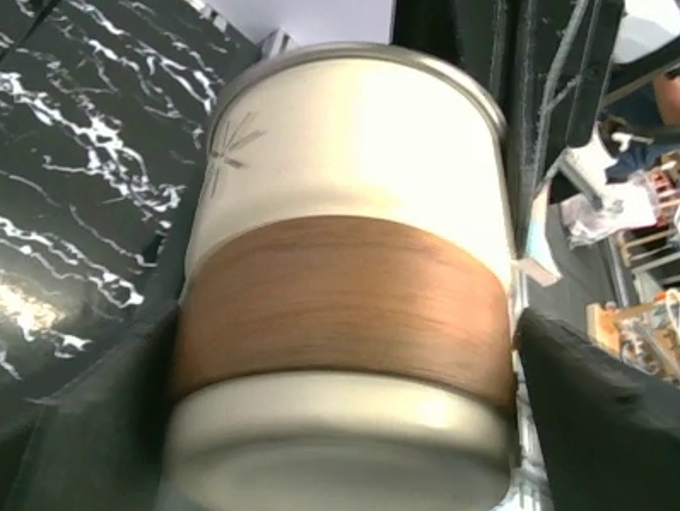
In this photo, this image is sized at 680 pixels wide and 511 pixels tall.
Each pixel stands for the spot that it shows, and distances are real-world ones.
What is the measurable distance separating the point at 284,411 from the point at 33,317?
463 mm

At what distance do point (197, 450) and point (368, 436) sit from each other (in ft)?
0.091

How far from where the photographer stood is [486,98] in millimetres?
152

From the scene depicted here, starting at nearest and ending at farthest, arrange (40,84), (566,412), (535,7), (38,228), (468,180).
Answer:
(566,412)
(468,180)
(535,7)
(38,228)
(40,84)

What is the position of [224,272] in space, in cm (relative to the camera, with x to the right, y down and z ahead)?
(-2.1, 0.3, 12.1)

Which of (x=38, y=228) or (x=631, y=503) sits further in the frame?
(x=38, y=228)

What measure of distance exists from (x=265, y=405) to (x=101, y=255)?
1.650ft

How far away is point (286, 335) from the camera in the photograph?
0.107 meters

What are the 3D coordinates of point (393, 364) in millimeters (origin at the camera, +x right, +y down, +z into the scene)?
(8, 17, 104)

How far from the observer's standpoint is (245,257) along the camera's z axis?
12.0 cm

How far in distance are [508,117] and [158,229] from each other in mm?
506

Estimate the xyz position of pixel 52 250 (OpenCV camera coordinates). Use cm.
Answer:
(-23.0, -0.4, 53.9)

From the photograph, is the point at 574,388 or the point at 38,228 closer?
the point at 574,388

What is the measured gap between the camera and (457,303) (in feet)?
0.376

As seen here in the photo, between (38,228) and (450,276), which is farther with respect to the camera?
(38,228)

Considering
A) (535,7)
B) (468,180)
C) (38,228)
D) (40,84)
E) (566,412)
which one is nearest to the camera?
(566,412)

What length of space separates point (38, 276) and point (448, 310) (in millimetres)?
481

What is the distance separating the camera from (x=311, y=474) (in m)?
0.112

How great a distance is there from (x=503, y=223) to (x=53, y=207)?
492 millimetres

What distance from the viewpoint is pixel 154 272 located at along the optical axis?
0.601 meters

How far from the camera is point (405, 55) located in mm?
142

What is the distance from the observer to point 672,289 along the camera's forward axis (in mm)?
3721

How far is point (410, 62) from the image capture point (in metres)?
0.142
